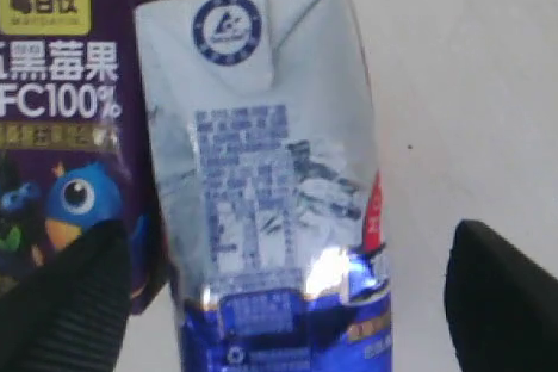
From the camera's view, the dark purple carton at pixel (38, 118) is located, with respect to the hand, on the left.
Since the dark purple carton at pixel (38, 118) won't move, the white-and-blue carton at pixel (265, 203) must go to the left in the image to meet it.
Vertical direction in the photo, the white-and-blue carton at pixel (265, 203) to the dark purple carton at pixel (38, 118): up.
